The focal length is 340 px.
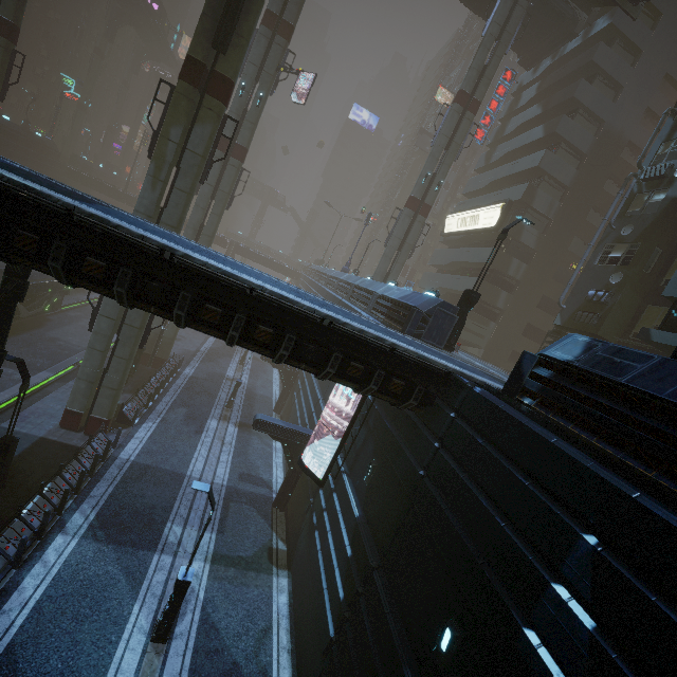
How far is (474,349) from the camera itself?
106 ft

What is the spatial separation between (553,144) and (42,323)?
48.3m

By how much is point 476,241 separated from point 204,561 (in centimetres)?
3586

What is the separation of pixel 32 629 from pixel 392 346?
1340 cm

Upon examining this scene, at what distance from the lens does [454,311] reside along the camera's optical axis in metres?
14.9

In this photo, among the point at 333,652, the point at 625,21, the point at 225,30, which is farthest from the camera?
the point at 625,21

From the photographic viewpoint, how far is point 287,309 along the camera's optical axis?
8.36 m

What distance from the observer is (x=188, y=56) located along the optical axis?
15.0 metres

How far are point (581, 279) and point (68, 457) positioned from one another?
96.2ft

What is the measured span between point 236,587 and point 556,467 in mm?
13694

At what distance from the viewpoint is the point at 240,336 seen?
880 centimetres

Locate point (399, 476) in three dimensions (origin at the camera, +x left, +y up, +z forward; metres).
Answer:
(-1.85, -4.19, 10.28)

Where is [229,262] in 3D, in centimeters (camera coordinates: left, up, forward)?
(308, 213, 952)

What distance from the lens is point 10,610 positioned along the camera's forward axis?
10125 millimetres

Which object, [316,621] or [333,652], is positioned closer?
[333,652]

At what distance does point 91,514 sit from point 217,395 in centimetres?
1514

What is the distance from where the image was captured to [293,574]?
15.2 m

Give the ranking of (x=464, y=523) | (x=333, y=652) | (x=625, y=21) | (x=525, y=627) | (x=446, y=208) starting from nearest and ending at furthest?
(x=525, y=627) < (x=464, y=523) < (x=333, y=652) < (x=625, y=21) < (x=446, y=208)

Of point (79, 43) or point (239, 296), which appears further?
point (79, 43)

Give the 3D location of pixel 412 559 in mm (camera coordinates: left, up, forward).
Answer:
(-1904, -5711, 8766)

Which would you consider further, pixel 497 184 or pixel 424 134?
pixel 424 134

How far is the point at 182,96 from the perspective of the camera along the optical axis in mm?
15297

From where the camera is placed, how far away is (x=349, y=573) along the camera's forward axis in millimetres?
10750
